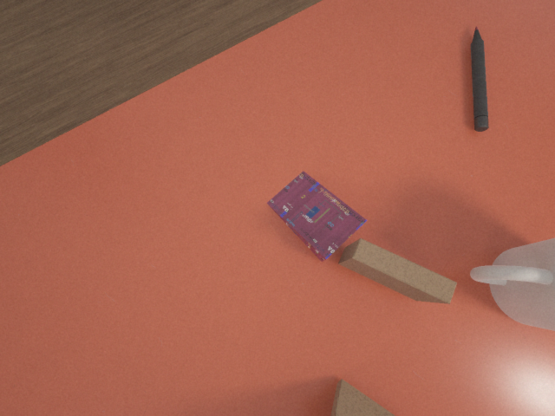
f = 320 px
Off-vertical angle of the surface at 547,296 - 3°
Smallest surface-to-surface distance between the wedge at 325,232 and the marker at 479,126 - 15cm
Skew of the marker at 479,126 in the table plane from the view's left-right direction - 84°
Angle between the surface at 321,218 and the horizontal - 21°
